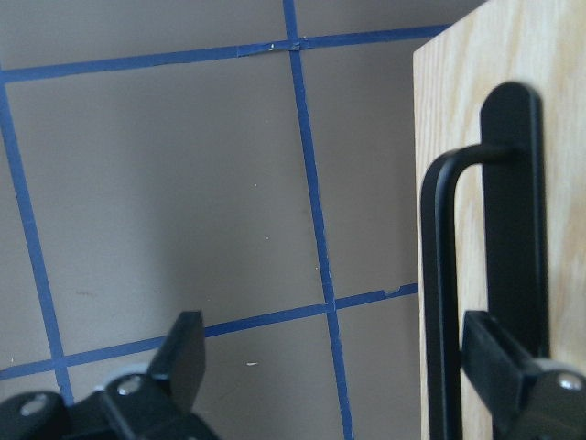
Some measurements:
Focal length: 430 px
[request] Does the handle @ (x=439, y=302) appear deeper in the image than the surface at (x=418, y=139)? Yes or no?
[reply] No
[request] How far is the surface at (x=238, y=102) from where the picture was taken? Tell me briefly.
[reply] 14.5 inches.
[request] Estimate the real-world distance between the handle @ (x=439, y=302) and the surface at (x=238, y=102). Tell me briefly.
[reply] Somewhere around 11.0 inches.
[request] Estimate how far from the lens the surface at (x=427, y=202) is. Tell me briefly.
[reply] The camera is 5.9 inches from the surface at (x=427, y=202).
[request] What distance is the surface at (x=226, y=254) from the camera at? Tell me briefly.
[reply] Maybe 14.9 inches.
